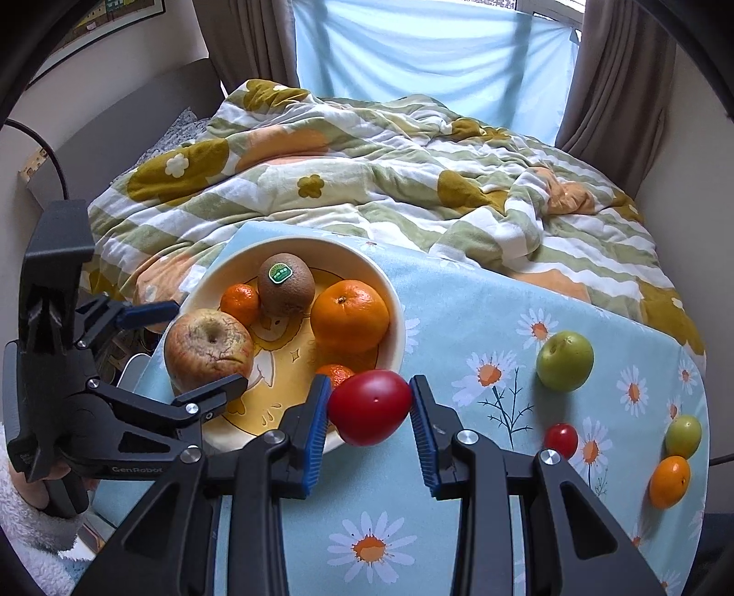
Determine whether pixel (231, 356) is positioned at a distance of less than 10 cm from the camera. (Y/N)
N
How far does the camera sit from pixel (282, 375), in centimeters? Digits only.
21.9
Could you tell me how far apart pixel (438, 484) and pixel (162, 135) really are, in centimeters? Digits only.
142.4
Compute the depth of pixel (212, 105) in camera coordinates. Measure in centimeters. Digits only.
97.3
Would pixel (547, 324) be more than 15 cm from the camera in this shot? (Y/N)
Y
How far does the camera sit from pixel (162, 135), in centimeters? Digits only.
79.0
